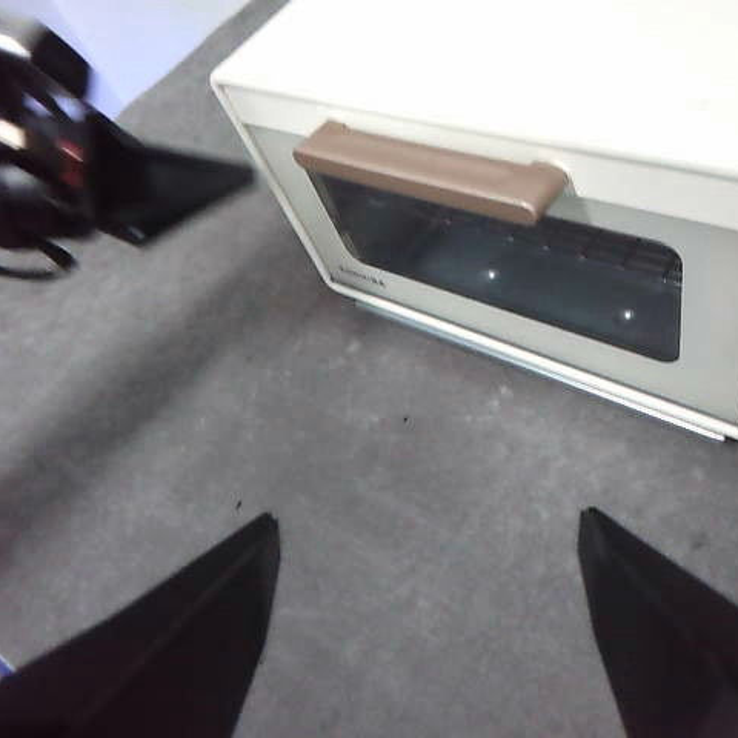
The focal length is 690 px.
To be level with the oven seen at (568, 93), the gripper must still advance 0.20 metres.
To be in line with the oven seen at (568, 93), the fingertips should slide 0.06 metres right.
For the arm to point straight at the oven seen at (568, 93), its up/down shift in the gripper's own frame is 0.07 metres up.
